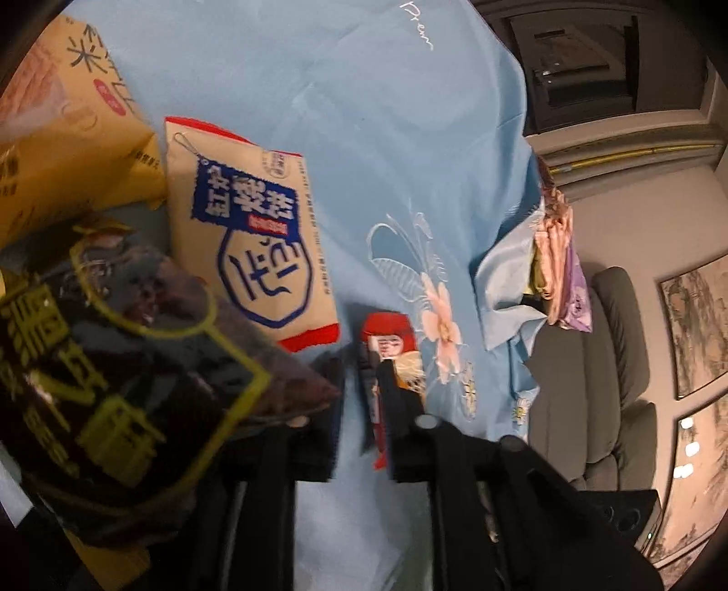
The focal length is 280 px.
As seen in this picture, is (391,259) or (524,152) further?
(524,152)

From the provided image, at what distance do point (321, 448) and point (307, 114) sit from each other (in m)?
0.175

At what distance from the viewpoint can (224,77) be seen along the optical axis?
0.089 m

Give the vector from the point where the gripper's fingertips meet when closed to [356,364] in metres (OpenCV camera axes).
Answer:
(-0.003, -0.002, 0.005)

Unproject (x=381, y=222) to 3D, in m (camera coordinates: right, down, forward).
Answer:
(0.012, -0.055, 0.199)

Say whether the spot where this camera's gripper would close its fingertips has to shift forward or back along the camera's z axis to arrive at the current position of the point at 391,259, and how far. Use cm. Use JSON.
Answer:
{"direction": "forward", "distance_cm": 6.9}

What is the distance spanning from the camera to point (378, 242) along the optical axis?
18.9 cm

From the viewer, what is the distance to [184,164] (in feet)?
0.219

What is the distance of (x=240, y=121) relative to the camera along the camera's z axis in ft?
0.321

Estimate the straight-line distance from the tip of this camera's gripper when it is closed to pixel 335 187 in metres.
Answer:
0.104

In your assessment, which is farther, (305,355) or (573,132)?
(573,132)

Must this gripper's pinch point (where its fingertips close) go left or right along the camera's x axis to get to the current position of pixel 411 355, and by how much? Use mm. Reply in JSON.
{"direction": "right", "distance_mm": 25}

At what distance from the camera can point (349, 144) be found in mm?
183

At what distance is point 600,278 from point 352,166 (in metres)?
1.108

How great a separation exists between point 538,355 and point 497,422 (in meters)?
0.273

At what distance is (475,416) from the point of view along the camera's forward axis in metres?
0.309

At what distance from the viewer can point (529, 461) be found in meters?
0.056

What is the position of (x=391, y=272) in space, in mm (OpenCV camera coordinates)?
(19, -17, 194)

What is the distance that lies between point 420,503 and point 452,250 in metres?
0.323

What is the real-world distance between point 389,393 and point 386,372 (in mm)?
14

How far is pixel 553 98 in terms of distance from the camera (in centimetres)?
74.7

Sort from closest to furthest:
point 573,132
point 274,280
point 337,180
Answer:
1. point 274,280
2. point 337,180
3. point 573,132

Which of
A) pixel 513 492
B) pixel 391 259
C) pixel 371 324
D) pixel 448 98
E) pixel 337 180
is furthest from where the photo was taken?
pixel 448 98

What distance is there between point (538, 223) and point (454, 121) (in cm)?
28.5

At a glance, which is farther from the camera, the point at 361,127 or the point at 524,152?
the point at 524,152

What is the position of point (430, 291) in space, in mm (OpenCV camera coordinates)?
(61, -6, 253)

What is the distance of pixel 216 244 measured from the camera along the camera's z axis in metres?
0.074
